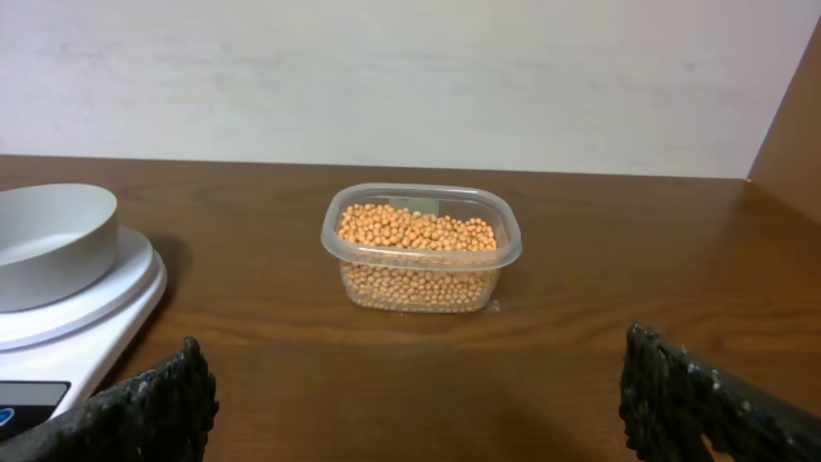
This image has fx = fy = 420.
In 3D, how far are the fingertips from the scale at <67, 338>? around 30.1cm
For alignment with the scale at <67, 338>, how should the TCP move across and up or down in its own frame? left: 23.3cm; down: 11.4cm
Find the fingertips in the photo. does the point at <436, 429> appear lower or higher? lower
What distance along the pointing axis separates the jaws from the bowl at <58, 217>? around 24.3cm
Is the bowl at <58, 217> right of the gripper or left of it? left
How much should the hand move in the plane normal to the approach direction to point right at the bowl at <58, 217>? left: 29.3cm; down: 6.3cm
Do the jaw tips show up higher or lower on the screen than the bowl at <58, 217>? lower
